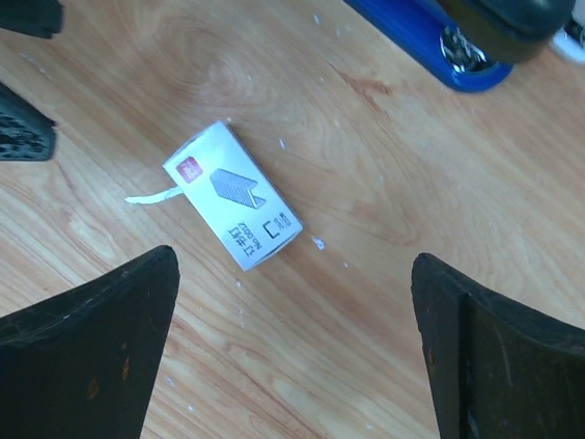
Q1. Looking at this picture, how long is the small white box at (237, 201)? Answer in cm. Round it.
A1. My estimate is 6 centimeters.

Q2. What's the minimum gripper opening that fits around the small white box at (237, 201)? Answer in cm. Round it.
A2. 3 centimeters or so.

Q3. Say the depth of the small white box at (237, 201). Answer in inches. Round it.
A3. 7 inches, roughly.

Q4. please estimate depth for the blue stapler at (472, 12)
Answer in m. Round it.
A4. Depth: 0.14 meters.

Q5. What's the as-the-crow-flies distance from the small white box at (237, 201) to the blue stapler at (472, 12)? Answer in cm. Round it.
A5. 11 centimeters

